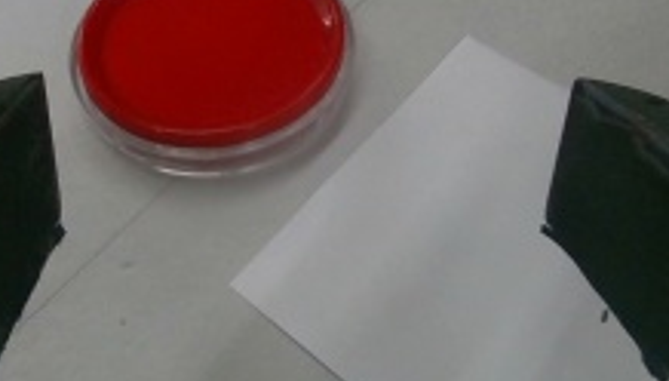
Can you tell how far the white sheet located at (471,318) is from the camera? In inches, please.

6.3 inches

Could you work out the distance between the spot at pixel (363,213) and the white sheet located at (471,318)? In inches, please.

1.4 inches

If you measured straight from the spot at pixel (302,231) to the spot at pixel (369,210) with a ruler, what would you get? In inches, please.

0.7 inches

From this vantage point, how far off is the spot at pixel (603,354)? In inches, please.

6.2 inches

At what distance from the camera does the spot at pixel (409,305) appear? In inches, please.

6.3 inches

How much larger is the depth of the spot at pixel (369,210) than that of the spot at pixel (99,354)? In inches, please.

0.9 inches

